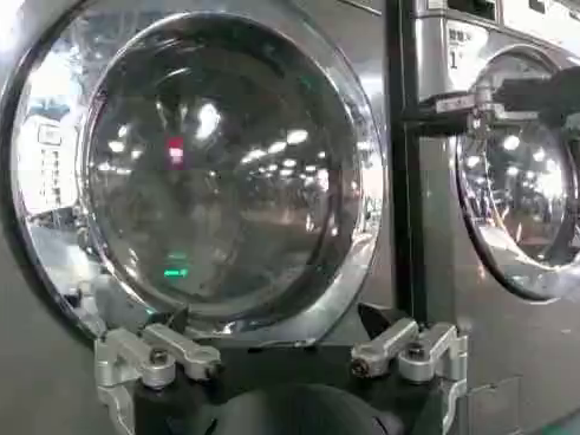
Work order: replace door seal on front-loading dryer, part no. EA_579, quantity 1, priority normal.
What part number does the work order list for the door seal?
The part number listed is EA_579.
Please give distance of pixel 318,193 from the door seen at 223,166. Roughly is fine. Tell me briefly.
Straight line: 6 inches.
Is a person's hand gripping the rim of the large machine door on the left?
No, no hand is gripping the rim of that door.
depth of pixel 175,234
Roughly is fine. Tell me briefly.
Close to 21 inches.
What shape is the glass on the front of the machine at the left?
The glass is round.
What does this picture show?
It shows a close view of front-loading laundry machines with shiny glass doors, with a black and silver gripper at the bottom edge.
